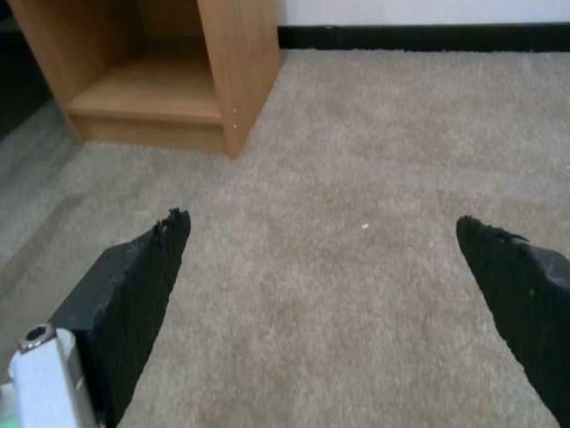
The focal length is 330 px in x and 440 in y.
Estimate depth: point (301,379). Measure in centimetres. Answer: 37.0 cm.
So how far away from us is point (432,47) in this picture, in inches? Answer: 31.0 in.
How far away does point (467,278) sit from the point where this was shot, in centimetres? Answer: 41.4 cm.
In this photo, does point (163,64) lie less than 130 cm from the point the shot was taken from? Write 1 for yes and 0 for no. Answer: 1
